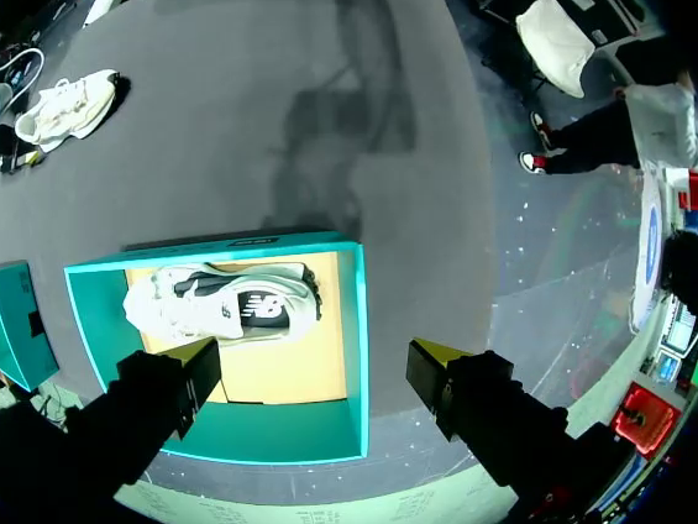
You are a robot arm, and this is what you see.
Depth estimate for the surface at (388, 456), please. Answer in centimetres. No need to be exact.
approximately 136 cm
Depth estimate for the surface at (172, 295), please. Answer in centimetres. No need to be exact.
approximately 27 cm
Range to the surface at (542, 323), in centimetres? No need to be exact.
approximately 146 cm
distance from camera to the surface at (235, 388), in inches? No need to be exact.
approximately 15 in
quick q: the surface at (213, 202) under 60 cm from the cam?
yes
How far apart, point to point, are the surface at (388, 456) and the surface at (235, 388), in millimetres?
approximately 1525 mm
